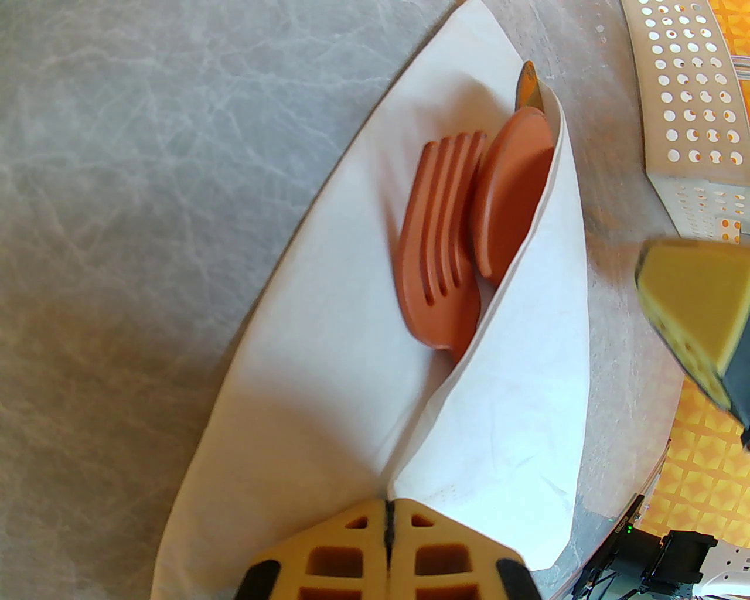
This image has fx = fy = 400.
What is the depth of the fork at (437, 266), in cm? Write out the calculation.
Actual size ~ 4.8 cm
Opposite edges: (432, 348), (445, 136)
Size in the image = sqrt((445 - 432)**2 + (348 - 136)**2) = 212 px
Depth = focal length * actual size / size in the image = 400 * 4.8 / 212 = 9.1 cm
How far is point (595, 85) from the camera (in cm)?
14.1
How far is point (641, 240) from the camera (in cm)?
19.7
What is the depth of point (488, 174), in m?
0.080
